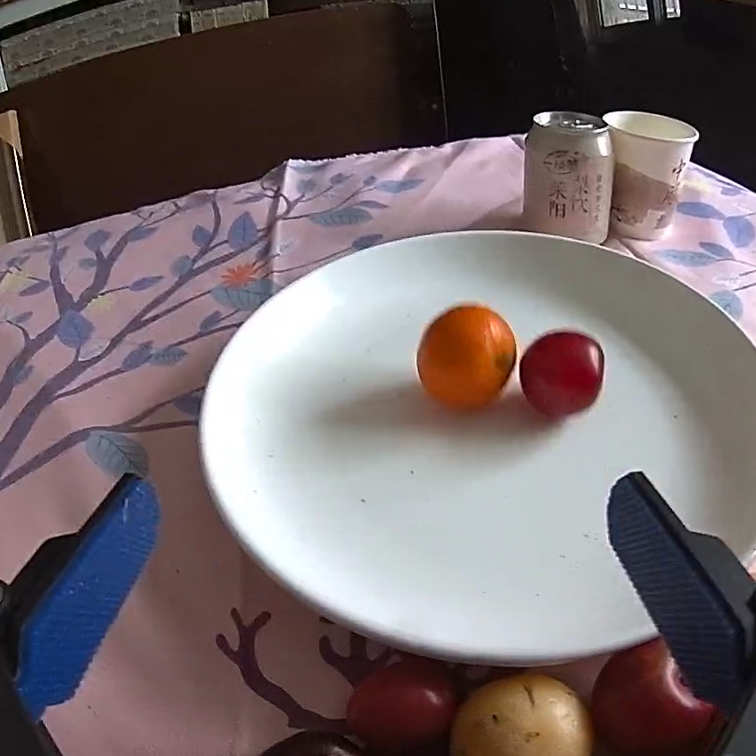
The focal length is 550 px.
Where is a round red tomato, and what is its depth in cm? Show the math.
Location: (561, 369)
Endpoints: (562, 331), (562, 416)
Span in the image = 416 - 331 = 85 px
True span ≈ 3.7 cm
Distance = focal length · true span / span in the image = 550 · 3.7 / 85 = 23.9 cm
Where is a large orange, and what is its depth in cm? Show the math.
Location: (467, 353)
Endpoints: (439, 402), (492, 310)
Span in the image = √((492 - 439)² + (402 - 310)²) = 106 px
True span ≈ 4.6 cm
Distance = focal length · true span / span in the image = 550 · 4.6 / 106 = 23.9 cm
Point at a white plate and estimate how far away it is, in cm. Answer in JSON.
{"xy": [432, 530], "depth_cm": 19.6}
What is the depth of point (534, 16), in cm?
94.0
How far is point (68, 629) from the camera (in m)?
0.066
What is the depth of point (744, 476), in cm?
17.9
